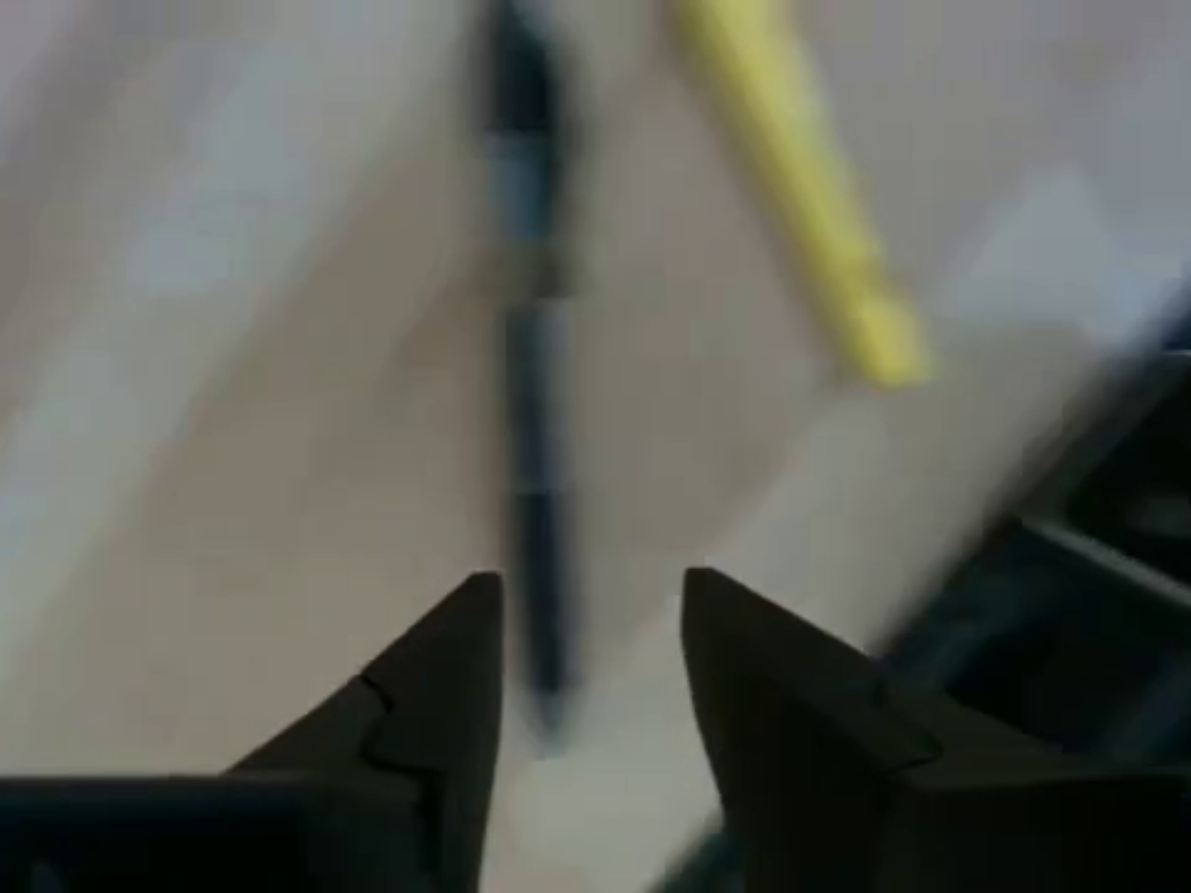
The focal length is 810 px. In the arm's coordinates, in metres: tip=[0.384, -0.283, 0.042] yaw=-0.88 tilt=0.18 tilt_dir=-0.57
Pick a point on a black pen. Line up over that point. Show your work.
Black pen: at (532, 499)
Where the gripper would land: (530, 493)
Error right in the image ≈ 0.000 m
Error up in the image ≈ -0.001 m
Image right, in the arm's axes = (cos(yaw), sin(yaw)) = (cos(-0.88), sin(-0.88)) = (0.637, -0.771)
Image up, in the arm's axes = (-sin(yaw), cos(yaw)) = (0.771, 0.637)
Move = error right × image right + error up × image up = 0.000 × (0.637, -0.771) + (-0.001) × (0.771, 0.637) = (-0.001, -0.001) m
Goal = tip + move = (0.384, -0.283) + (-0.001, -0.001) = (0.383, -0.284) m
Length of the move = √((-0.001)² + (-0.001)²) = 0.001 m
Already lined up (within 0.02 m)? 0.001 < 0.02, so yes
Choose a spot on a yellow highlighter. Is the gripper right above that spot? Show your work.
Yellow highlighter: at (790, 199)
Where the gripper would land: (530, 493)
Error right in the image ≈ 0.047 m
Error up in the image ≈ 0.052 m
Image right, in the arm's axes = (cos(yaw), sin(yaw)) = (cos(-0.88), sin(-0.88)) = (0.637, -0.771)
Image up, in the arm's axes = (-sin(yaw), cos(yaw)) = (0.771, 0.637)
Move = error right × image right + error up × image up = 0.047 × (0.637, -0.771) + 0.052 × (0.771, 0.637) = (0.070, -0.003) m
Goal = tip + move = (0.384, -0.283) + (0.070, -0.003) = (0.454, -0.286) m
Length of the move = √(0.070² + (-0.003)²) = 0.070 m
Lined up (within 0.02 m)? 0.070 ≥ 0.02, so no
